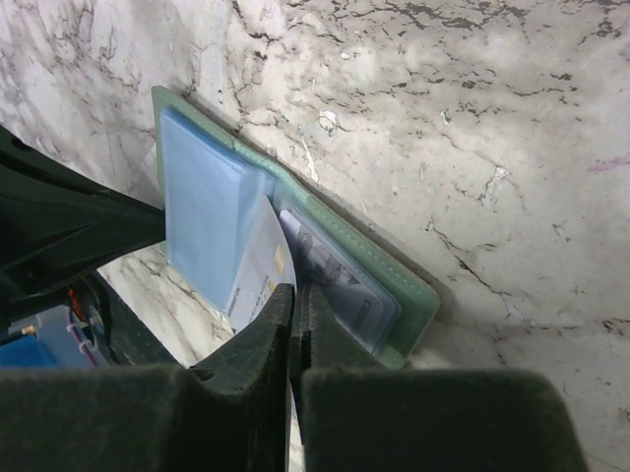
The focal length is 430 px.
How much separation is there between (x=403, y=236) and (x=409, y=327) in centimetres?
2.9

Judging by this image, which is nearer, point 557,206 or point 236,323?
point 557,206

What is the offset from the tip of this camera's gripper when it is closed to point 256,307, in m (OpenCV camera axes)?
(-0.021, 0.013, 0.043)

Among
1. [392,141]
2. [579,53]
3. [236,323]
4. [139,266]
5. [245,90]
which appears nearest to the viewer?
[579,53]

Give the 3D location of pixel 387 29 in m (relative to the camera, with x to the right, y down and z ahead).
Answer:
(0.020, -0.057, 0.117)

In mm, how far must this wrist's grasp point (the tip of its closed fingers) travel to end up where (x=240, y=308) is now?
64

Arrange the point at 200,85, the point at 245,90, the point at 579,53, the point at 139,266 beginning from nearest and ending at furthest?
the point at 579,53 → the point at 245,90 → the point at 200,85 → the point at 139,266

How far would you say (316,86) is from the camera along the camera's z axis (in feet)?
0.462

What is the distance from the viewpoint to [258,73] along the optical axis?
0.521 ft

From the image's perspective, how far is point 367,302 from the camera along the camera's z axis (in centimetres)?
14.2

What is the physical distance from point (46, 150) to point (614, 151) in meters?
0.435

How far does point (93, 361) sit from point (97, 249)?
1.161 feet

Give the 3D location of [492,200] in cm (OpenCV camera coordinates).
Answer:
(4.6, -0.9, 11.1)

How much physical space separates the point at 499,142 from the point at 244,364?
8.0cm

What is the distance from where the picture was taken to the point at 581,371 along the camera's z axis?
10.7cm

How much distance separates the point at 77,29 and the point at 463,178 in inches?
10.28

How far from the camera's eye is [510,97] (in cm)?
10.0

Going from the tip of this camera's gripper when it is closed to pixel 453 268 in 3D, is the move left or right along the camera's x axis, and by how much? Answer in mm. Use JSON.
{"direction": "right", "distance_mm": 46}

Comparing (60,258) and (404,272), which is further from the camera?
(60,258)

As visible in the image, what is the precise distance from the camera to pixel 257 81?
16.0cm

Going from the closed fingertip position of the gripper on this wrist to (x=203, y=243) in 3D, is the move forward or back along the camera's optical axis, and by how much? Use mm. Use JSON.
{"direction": "forward", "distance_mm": 60}

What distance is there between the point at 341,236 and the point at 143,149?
155 millimetres

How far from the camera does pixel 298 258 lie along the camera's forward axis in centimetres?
16.1

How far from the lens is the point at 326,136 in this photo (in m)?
0.145

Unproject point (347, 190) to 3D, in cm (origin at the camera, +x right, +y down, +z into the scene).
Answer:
(1.1, -1.6, 14.5)

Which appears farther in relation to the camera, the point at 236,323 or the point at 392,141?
the point at 236,323

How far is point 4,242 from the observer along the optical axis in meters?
0.203
